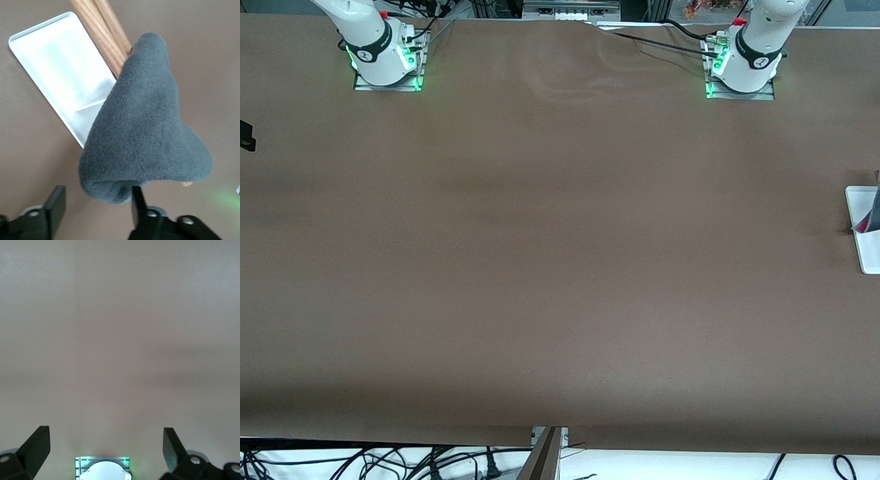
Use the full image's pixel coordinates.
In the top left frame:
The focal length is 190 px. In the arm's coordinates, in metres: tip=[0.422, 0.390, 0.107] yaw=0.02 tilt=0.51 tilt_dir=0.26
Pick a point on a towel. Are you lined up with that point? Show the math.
Towel: pixel (144, 134)
Spot straight below the gripper: (98, 195)
Error right in the picture ≈ 0.022 m
Error up in the picture ≈ 0.052 m
Picture right, in the arm's axes = (cos(yaw), sin(yaw)) = (cos(0.02), sin(0.02)) = (1.000, 0.020)
Picture up, in the arm's axes = (-sin(yaw), cos(yaw)) = (-0.020, 1.000)
Move = error right × picture right + error up × picture up = 0.022 × (1.000, 0.020) + 0.052 × (-0.020, 1.000) = (0.021, 0.052) m
Target = tip + move = (0.422, 0.390) + (0.021, 0.052) = (0.443, 0.442) m
Distance to move = √(0.021² + 0.052²) = 0.056 m
Lined up (within 0.02 m)? 0.056 ≥ 0.02, so no
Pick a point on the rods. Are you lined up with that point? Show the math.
Rods: pixel (99, 25)
Spot straight below the gripper: (98, 195)
Error right in the picture ≈ 0.014 m
Error up in the picture ≈ 0.161 m
Picture right, in the arm's axes = (cos(yaw), sin(yaw)) = (cos(0.02), sin(0.02)) = (1.000, 0.020)
Picture up, in the arm's axes = (-sin(yaw), cos(yaw)) = (-0.020, 1.000)
Move = error right × picture right + error up × picture up = 0.014 × (1.000, 0.020) + 0.161 × (-0.020, 1.000) = (0.011, 0.161) m
Target = tip + move = (0.422, 0.390) + (0.011, 0.161) = (0.433, 0.551) m
Distance to move = √(0.011² + 0.161²) = 0.161 m
Lined up (within 0.02 m)? 0.161 ≥ 0.02, so no
